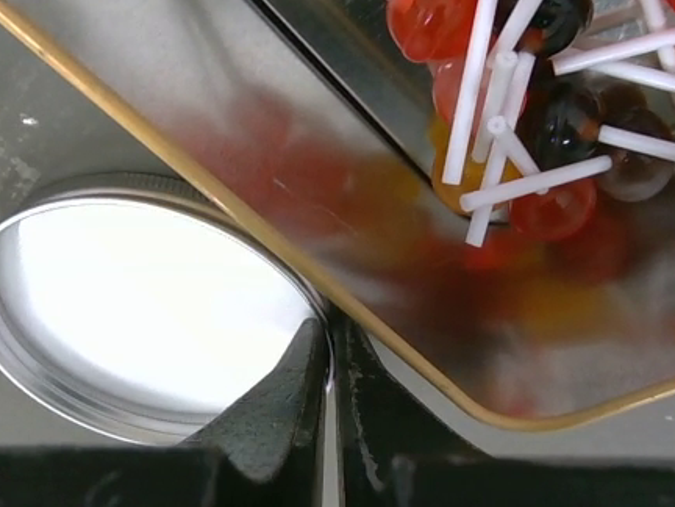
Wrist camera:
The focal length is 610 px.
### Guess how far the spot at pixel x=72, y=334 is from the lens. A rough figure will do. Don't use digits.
sixteen centimetres

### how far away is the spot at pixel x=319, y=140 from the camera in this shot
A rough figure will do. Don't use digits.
eleven centimetres

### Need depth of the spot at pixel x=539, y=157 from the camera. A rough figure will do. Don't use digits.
ten centimetres

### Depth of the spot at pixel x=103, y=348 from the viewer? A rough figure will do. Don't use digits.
seventeen centimetres

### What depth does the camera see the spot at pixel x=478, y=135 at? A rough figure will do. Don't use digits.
nine centimetres

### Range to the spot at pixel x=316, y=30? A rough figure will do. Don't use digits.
ten centimetres

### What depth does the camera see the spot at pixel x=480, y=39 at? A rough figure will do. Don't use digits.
eight centimetres

